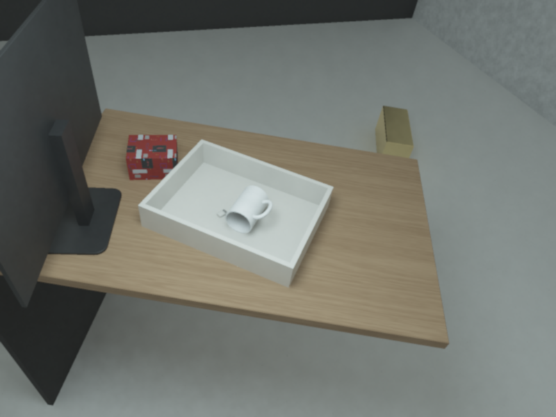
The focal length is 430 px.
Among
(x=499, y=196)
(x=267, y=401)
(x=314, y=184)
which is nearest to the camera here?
(x=314, y=184)

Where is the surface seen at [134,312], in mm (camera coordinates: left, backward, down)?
(618, -1843, 448)

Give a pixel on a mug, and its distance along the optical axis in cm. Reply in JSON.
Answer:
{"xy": [249, 208], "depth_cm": 105.5}

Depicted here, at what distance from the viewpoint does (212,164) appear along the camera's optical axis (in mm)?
1253

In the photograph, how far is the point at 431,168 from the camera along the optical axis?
2778 mm

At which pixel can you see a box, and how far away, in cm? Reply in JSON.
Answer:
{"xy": [151, 156], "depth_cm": 113.9}

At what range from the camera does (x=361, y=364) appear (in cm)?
179.3

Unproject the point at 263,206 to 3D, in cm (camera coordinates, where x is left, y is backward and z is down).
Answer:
(3.7, -110.2, -0.4)

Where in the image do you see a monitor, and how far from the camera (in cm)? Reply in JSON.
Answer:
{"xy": [48, 148], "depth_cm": 85.4}

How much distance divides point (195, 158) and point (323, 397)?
108.7 cm

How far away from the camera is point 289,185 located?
1.187 meters

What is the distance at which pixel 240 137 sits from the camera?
1371 mm

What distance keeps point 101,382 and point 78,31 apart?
1.263 meters

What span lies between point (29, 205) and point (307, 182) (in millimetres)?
653

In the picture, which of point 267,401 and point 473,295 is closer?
point 267,401

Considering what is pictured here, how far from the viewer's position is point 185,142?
4.342 ft

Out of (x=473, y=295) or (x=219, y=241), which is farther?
(x=473, y=295)

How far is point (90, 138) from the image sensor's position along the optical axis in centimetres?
110.8

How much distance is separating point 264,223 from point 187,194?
226mm

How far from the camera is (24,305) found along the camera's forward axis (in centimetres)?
78.0
